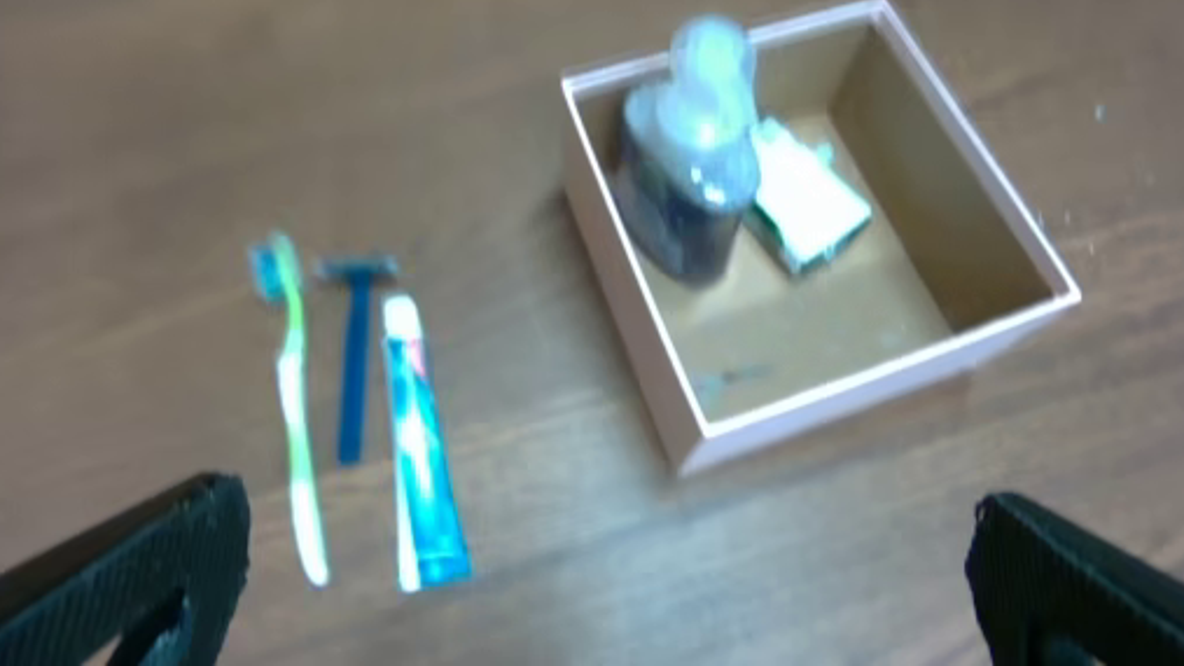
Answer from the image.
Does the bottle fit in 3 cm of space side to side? nope
